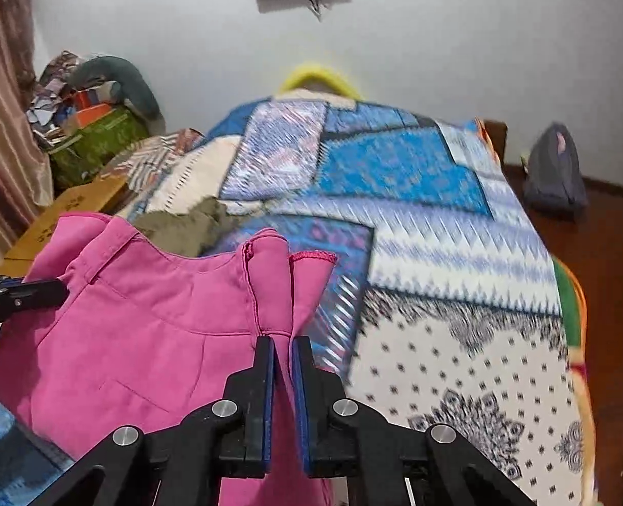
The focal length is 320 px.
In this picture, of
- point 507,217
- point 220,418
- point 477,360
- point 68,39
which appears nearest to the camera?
point 220,418

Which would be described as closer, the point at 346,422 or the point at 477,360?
the point at 346,422

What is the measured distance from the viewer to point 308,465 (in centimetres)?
6.3

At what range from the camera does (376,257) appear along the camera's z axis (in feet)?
1.030

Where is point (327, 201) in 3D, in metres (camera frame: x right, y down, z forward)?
(0.019, -0.059, 0.362)

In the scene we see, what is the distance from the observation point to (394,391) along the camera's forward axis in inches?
9.04

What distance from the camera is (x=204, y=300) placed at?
0.573 ft

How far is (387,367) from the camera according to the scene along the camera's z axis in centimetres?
24.5

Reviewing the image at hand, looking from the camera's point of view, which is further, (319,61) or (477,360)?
(319,61)

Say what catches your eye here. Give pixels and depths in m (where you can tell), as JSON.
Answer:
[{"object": "pink pants", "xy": [134, 336], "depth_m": 0.164}, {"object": "grey bag", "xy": [553, 172]}]

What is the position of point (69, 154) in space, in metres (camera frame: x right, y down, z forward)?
(-1.258, -0.554, 1.251)

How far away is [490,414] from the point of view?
20.2 centimetres

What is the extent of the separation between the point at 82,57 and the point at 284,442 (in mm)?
2205

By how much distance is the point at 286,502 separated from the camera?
103 millimetres

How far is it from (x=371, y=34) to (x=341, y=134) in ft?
3.060

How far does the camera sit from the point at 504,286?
0.283 m

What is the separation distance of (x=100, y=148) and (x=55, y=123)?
457 millimetres

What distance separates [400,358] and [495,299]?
0.394 ft
